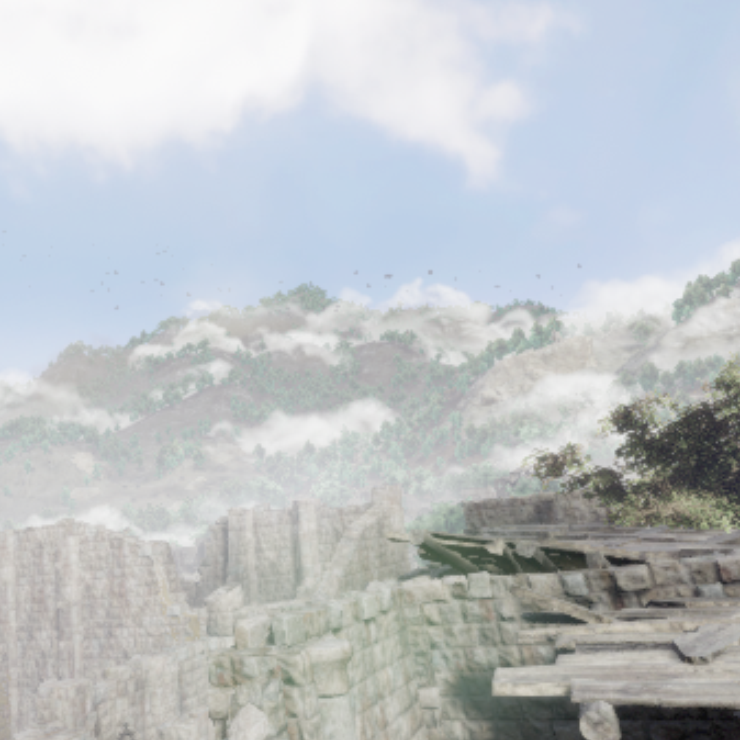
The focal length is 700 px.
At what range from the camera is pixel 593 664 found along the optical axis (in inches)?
340

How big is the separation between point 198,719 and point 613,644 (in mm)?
14810

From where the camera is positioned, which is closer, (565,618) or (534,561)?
(565,618)

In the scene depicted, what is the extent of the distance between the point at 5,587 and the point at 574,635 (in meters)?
35.6

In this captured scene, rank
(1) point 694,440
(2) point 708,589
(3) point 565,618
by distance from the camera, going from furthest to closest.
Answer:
(1) point 694,440 > (2) point 708,589 > (3) point 565,618

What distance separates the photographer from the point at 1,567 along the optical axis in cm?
3620

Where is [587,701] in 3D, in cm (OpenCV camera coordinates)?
(207, 335, 742)

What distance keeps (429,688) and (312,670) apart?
5.51 m

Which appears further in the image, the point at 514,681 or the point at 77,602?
the point at 77,602

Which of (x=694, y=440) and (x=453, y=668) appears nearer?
(x=453, y=668)

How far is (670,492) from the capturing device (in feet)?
80.1

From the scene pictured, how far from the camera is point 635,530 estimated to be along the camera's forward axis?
2102 centimetres

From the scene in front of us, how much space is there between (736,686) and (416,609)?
670cm

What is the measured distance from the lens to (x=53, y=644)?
34.4 m

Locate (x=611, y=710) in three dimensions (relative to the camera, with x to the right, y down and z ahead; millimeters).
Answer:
(2235, 3331, 7236)

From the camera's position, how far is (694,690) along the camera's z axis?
7.50 metres

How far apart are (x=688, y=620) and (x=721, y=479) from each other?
16.6m

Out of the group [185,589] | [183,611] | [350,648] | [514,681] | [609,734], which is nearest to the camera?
[609,734]

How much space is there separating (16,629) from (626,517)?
31686 millimetres

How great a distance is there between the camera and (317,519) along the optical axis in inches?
1589

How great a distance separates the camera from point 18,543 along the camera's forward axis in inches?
1433

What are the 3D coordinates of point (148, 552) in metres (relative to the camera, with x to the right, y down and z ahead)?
(-11.10, 9.17, 33.09)

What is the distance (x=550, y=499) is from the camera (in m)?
31.3
